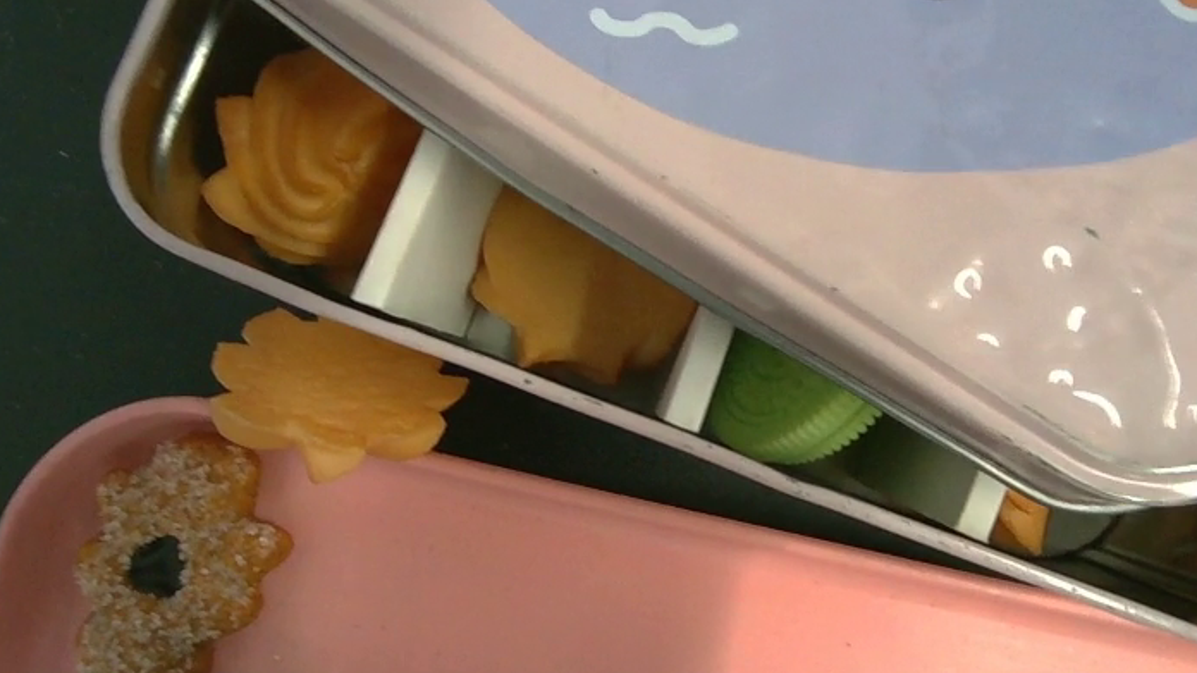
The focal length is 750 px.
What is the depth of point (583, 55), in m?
0.09
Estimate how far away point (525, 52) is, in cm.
8.5
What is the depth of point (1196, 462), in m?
0.08
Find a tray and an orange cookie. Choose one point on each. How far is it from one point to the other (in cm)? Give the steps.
Tray: at (530, 601), depth: about 14.6 cm
Orange cookie: at (176, 563), depth: about 14.4 cm
Gap across the image: about 6.9 cm
Depth gap = 14.6 - 14.4 = 0.2 cm
Distance = sqrt(gap across the image^2 + depth gap^2) = sqrt(6.9^2 + 0.2^2) = 6.9 cm
